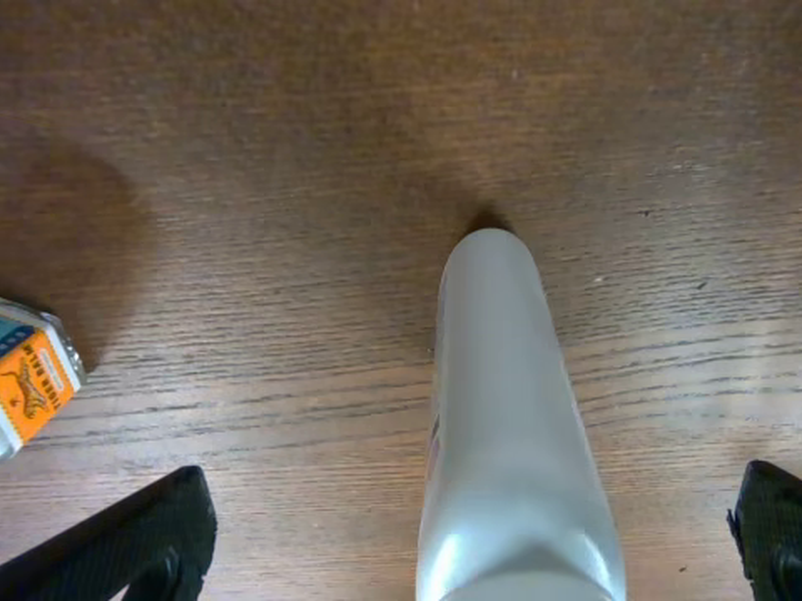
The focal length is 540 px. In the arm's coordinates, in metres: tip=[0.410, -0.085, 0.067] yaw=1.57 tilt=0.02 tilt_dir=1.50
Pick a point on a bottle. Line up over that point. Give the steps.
Bottle: at (12, 359)
Spot straight below the gripper: (471, 300)
Offset right in the picture ≈ -0.123 m
Offset up in the picture ≈ -0.005 m
Picture right, in the arm's axes = (cos(yaw), sin(yaw)) = (cos(1.57), sin(1.57)) = (0.001, 1.000)
Picture up, in the arm's axes = (-sin(yaw), cos(yaw)) = (-1.000, 0.001)
Move = offset right × picture right + offset up × picture up = -0.123 × (0.001, 1.000) + (-0.005) × (-1.000, 0.001) = (0.005, -0.123) m
Goal = tip + move = (0.410, -0.085) + (0.005, -0.123) = (0.415, -0.208) m
Distance to move = √(0.005² + (-0.123)²) = 0.123 m
Already lined up (within 0.02 m)? 0.123 ≥ 0.02, so no
